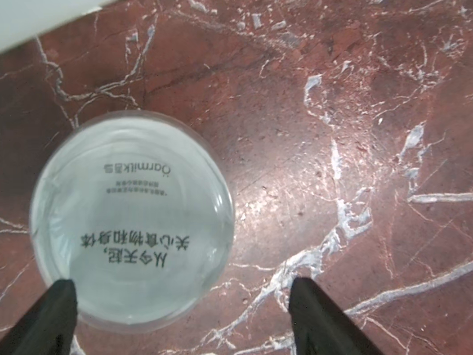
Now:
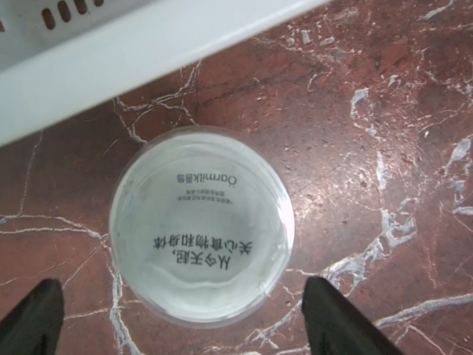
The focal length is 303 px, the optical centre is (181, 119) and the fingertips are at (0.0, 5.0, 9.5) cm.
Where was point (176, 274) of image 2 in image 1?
[109, 275]
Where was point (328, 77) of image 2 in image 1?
[280, 63]
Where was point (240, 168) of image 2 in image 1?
[174, 156]
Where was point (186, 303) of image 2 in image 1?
[122, 306]
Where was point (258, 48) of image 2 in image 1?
[207, 32]
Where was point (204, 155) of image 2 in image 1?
[135, 142]
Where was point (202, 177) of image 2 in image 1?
[133, 166]
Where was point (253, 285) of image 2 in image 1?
[193, 283]
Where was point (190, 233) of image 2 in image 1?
[123, 228]
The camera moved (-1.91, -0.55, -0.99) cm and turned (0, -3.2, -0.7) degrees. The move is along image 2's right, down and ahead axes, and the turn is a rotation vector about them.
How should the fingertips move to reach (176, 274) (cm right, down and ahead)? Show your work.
In image 1: (109, 275)
Lens distortion: small
With the camera's turn undone = (109, 275) rotated by (0, 3.2, 0.7) degrees = (125, 272)
Shift in x = 125 - 176 = -51 px
Pixels from centre = 125 - 181 = -56 px
Depth = (focal length × move right - pixels from centre × move ahead) / shift = (303 × (-1.91) - (-56) × (-0.99)) / (-51) = (-578.73 - 55.44) / (-51) = -634.17 / (-51) = 12.4 cm
Right of the camera ≈ -0.2 cm
Down from the camera ≈ 6.0 cm
From the fingertips = (right, down, depth) - fingertips = (-0.2, 6.0, 12.4) - (0.0, 5.0, 9.5) = (-0.2, 1.0, 2.9) cm
Is that point where the fingertips would close? no
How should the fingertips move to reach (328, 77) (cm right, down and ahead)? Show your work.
In image 1: (280, 63)
Lens distortion: small
With the camera's turn undone = (280, 63) rotated by (0, 3.2, 0.7) degrees = (300, 63)
Shift in x = 300 - 328 = -28 px
Pixels from centre = 300 - 181 = 119 px
Depth = (focal length × move right - pixels from centre × move ahead) / shift = (303 × (-1.91) - 119 × (-0.99)) / (-28) = (-578.73 - (-117.81)) / (-28) = -460.92 / (-28) = 16.5 cm
Right of the camera ≈ 8.0 cm
Down from the camera ≈ -2.1 cm
From the fingertips = (right, down, depth) - fingertips = (8.0, -2.1, 16.5) - (0.0, 5.0, 9.5) = (8.0, -7.1, 7.0) cm
Is that point where the fingertips would close? no
